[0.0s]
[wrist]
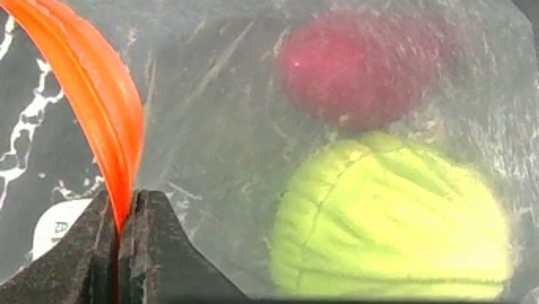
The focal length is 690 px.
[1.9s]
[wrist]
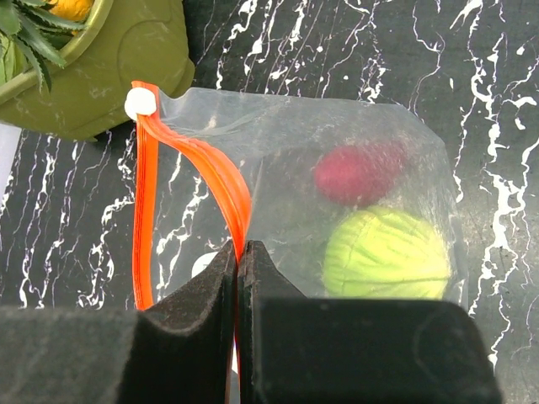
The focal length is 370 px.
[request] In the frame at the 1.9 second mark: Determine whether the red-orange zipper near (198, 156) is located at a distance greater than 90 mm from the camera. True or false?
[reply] True
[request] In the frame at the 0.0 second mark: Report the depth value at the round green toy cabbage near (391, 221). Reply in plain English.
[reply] The z-distance from the camera to the round green toy cabbage near (391, 221) is 351 mm.
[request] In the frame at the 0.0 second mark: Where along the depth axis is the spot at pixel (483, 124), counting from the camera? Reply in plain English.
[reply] Looking through the camera, the spot at pixel (483, 124) is about 354 mm away.
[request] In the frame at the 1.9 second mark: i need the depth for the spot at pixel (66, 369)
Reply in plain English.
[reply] Relative to the camera, the spot at pixel (66, 369) sits at a depth of 29 mm.
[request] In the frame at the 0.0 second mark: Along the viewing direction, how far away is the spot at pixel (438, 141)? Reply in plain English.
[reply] The picture puts the spot at pixel (438, 141) at a depth of 359 mm.
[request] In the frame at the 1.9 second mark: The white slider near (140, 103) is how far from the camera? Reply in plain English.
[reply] The depth of the white slider near (140, 103) is 181 mm.
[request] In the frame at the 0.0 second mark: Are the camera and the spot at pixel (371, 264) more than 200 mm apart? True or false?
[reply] True
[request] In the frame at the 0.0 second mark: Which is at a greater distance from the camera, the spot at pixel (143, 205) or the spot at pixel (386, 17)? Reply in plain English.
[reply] Of the spot at pixel (143, 205) and the spot at pixel (386, 17), the camera is farther from the spot at pixel (386, 17).
